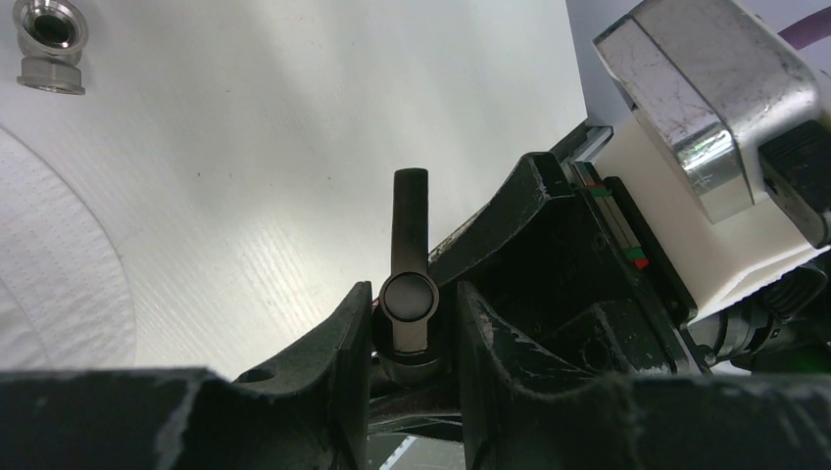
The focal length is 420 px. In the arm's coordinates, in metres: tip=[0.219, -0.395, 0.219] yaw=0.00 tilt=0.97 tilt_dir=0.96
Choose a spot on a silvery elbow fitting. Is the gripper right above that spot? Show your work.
Silvery elbow fitting: at (49, 39)
Going straight down, the gripper lands at: (416, 289)
Gap right in the image ≈ -0.091 m
Gap up in the image ≈ 0.104 m
Image right, in the arm's axes = (cos(yaw), sin(yaw)) = (cos(0.00), sin(0.00)) = (1.000, 0.000)
Image up, in the arm's axes = (-sin(yaw), cos(yaw)) = (0.000, 1.000)
Move = gap right × image right + gap up × image up = -0.091 × (1.000, 0.000) + 0.104 × (0.000, 1.000) = (-0.091, 0.104) m
New position = tip + move = (0.219, -0.395) + (-0.091, 0.104) = (0.128, -0.291) m
Length of the move = √((-0.091)² + 0.104²) = 0.138 m
Lined up (within 0.02 m)? 0.138 ≥ 0.02, so no
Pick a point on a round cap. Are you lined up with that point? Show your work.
Round cap: at (411, 294)
Going straight down, the gripper lands at: (416, 289)
Gap right in the image ≈ -0.013 m
Gap up in the image ≈ 0.003 m
Image right, in the arm's axes = (cos(yaw), sin(yaw)) = (cos(0.00), sin(0.00)) = (1.000, 0.000)
Image up, in the arm's axes = (-sin(yaw), cos(yaw)) = (0.000, 1.000)
Move = gap right × image right + gap up × image up = -0.013 × (1.000, 0.000) + 0.003 × (0.000, 1.000) = (-0.013, 0.003) m
New position = tip + move = (0.219, -0.395) + (-0.013, 0.003) = (0.206, -0.392) m
Length of the move = √((-0.013)² + 0.003²) = 0.013 m
Lined up (within 0.02 m)? 0.013 < 0.02, so yes
